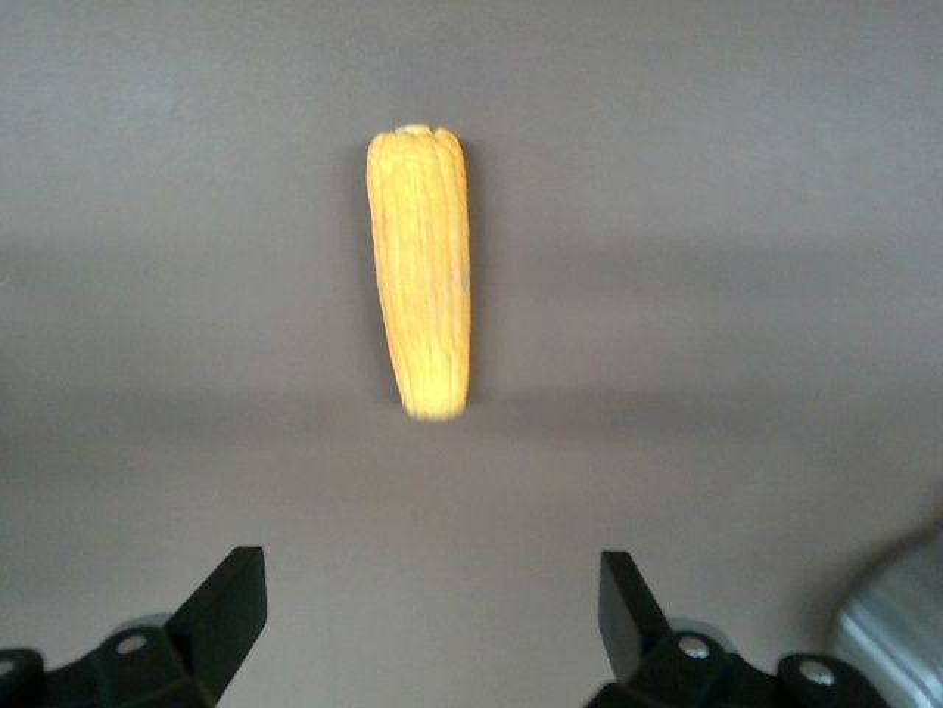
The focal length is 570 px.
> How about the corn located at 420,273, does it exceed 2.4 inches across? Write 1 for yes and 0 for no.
0
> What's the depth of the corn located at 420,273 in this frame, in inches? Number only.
11.4
